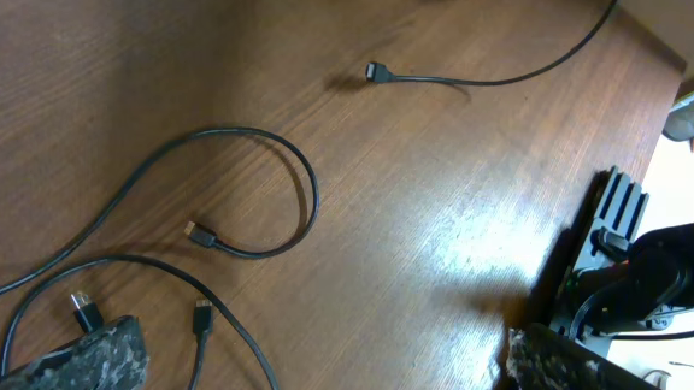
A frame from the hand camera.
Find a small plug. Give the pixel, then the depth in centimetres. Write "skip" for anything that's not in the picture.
(200,236), 33cm
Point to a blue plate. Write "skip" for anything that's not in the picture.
skip
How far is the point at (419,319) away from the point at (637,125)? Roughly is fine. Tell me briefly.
Somewhere around 48cm.
